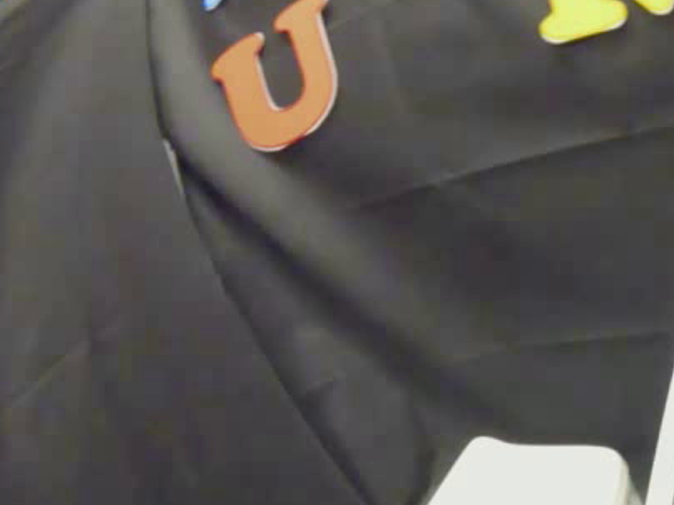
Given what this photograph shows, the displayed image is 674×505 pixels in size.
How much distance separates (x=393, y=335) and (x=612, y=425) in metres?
0.538

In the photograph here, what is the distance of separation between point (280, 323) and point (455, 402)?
493mm

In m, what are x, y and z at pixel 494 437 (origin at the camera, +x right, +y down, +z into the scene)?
(0.363, 0.508, 1.183)

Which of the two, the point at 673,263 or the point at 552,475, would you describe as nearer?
the point at 552,475

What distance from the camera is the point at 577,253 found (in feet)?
2.836

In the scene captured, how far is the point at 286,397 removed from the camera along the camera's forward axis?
1.310 m

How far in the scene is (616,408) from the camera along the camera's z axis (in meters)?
0.931

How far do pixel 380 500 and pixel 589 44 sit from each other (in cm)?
131.1

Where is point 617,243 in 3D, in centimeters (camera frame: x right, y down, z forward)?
(46.1, -2.6, 81.0)

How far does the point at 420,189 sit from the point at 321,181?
248 mm

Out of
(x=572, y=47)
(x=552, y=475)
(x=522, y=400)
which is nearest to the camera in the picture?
(x=552, y=475)

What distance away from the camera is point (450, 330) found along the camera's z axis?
111.6cm

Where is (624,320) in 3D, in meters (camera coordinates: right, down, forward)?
(0.511, 0.134, 0.852)

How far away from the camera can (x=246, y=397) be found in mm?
1253

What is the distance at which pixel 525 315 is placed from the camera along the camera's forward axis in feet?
3.222

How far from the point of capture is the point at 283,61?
3.635 ft

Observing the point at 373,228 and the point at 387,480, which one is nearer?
the point at 373,228

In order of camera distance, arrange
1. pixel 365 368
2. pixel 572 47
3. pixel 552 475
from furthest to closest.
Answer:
pixel 365 368 → pixel 572 47 → pixel 552 475

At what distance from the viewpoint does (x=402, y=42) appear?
929mm

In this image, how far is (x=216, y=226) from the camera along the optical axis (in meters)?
1.345

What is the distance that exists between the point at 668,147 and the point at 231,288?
1.009 meters

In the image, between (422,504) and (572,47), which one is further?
(422,504)

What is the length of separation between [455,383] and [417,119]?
670 millimetres
